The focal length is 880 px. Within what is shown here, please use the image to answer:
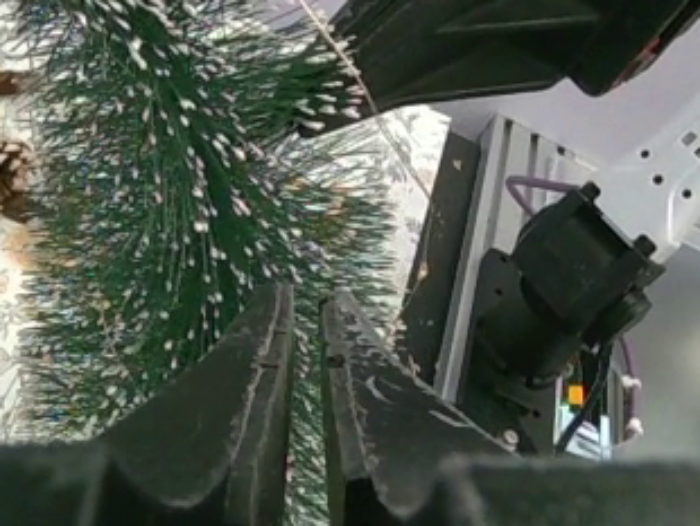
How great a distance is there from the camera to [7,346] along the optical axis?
0.499 meters

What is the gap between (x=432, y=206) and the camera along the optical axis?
75.7 centimetres

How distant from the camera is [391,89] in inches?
7.93

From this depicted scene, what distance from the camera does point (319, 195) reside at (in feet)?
0.578

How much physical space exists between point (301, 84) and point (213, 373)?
84 millimetres

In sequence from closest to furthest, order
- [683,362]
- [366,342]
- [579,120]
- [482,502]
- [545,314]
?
1. [482,502]
2. [366,342]
3. [545,314]
4. [683,362]
5. [579,120]

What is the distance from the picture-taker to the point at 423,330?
0.657 metres

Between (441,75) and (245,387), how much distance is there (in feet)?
0.431

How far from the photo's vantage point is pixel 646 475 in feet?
0.116

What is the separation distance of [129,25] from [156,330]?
6.5 centimetres

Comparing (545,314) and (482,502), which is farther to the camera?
(545,314)

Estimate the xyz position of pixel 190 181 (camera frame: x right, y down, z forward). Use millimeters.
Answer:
(-30, -15, 164)

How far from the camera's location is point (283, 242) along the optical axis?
0.174 meters

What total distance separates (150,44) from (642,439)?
0.597 metres

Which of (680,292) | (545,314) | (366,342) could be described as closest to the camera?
(366,342)

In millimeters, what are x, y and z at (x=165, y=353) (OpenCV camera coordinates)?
(-38, 18, 181)

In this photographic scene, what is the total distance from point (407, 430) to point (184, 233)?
92 mm

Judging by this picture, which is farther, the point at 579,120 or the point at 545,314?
the point at 579,120

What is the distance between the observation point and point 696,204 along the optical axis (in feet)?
1.732

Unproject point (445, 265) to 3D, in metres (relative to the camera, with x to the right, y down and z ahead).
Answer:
(0.076, 0.001, 0.715)

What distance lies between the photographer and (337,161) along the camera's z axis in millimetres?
179

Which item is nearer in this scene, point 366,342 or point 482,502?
point 482,502

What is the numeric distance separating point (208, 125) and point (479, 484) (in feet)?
0.423
